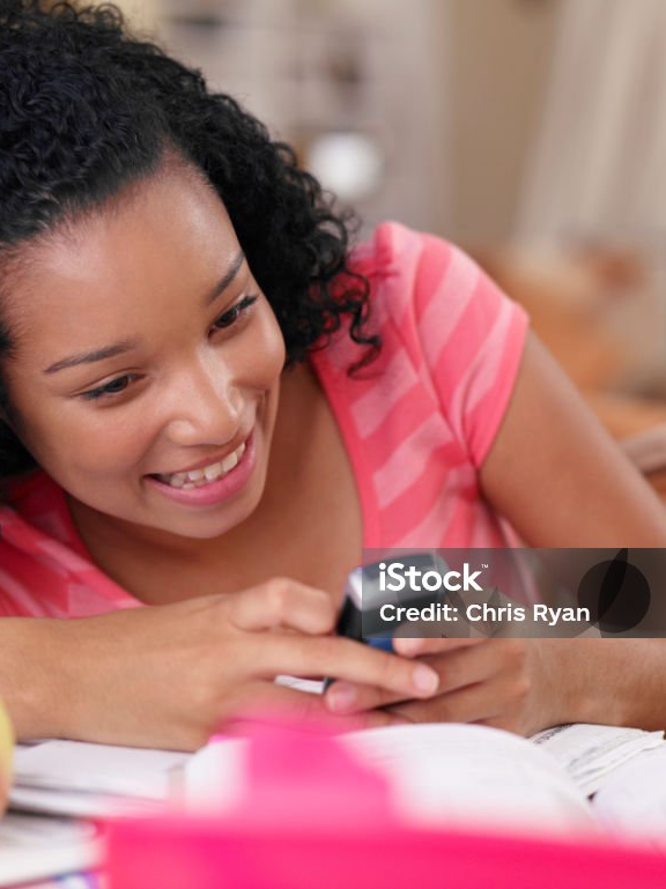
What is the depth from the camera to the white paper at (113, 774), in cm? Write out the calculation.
Edges: (14, 760), (182, 777)
Actual size parallel to the image plane ≈ 9.7 cm
Size in pixels = sqrt((182 - 14)^2 + (777 - 760)^2) = 169 px
Focal length ≈ 1300 px
Distance = focal length * actual size / size in pixels = 1300 * 9.7 / 169 = 74.6 cm
